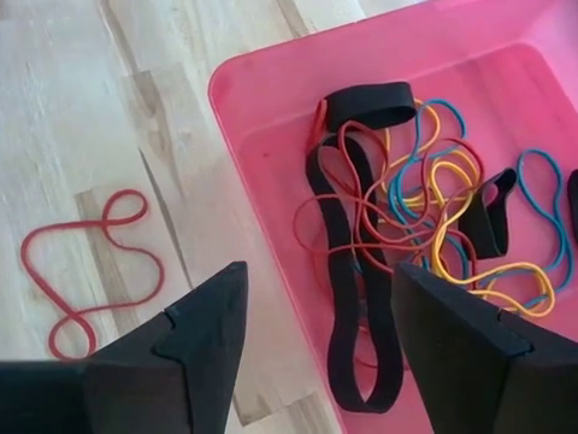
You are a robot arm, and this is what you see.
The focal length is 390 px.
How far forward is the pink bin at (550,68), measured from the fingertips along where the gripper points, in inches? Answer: around 8.2 inches
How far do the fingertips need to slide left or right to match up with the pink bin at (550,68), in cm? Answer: right 17.9 centimetres
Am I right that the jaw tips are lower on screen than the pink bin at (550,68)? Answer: yes
